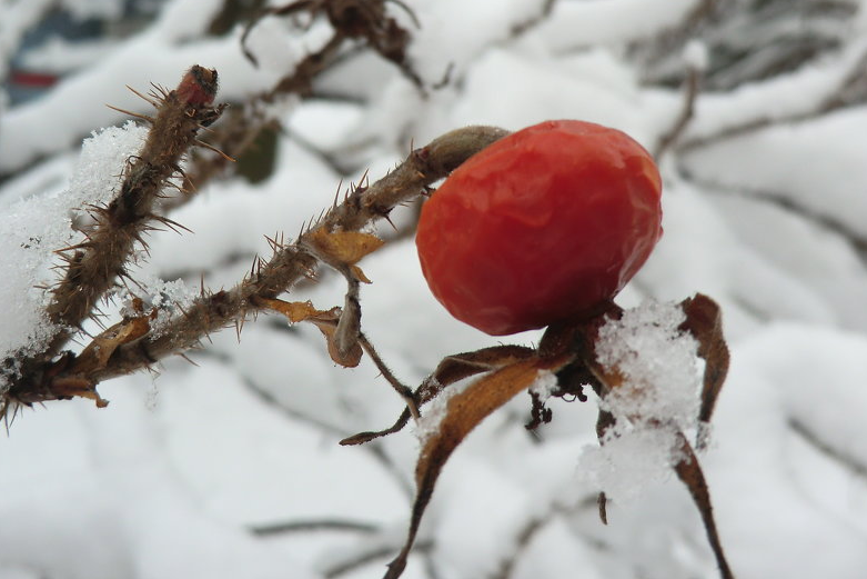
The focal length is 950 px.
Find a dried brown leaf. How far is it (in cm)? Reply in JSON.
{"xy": [455, 435], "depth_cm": 8.6}
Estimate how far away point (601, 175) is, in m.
0.091
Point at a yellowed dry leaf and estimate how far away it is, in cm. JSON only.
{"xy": [342, 247], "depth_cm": 8.4}
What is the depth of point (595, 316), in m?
0.094
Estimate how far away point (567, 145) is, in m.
0.092
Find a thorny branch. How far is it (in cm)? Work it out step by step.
Location: (250, 290)
Endpoints: (16, 401), (498, 130)
Span in the image = sqrt((498 - 16)**2 + (401 - 130)**2) = 553 px
Actual span ~ 5.2 cm
Depth = focal length * actual span / span in the image = 950 * 5.2 / 553 = 8.9 cm
